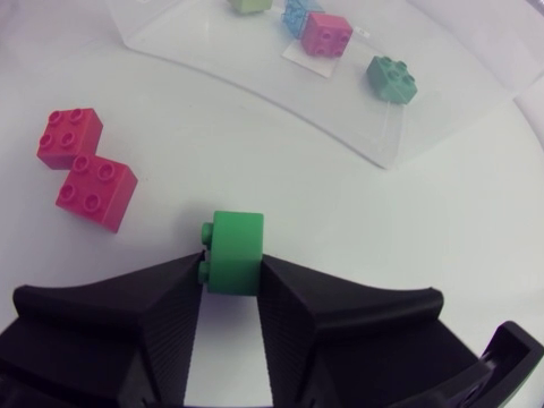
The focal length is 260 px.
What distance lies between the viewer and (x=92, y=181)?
100 mm

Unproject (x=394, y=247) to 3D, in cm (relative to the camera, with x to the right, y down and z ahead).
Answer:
(7.6, 2.7, 14.4)

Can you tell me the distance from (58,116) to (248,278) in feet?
0.460

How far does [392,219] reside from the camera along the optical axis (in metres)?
0.149

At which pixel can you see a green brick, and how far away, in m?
(236, 249), 0.095 m

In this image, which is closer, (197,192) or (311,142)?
(197,192)

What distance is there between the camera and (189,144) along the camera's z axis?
0.449ft

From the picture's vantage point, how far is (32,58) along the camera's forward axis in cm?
13.4

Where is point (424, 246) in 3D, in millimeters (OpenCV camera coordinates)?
(103, 29, 149)

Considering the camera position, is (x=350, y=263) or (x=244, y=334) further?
(x=350, y=263)

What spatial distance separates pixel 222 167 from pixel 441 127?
12.0 cm

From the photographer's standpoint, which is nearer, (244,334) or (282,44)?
(244,334)

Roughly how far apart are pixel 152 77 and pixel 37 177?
103 mm

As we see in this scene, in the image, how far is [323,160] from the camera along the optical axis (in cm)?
15.1

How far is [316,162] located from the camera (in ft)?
0.491

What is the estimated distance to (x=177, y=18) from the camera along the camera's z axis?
174 millimetres

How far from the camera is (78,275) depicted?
0.101m

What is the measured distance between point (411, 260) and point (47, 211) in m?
0.222
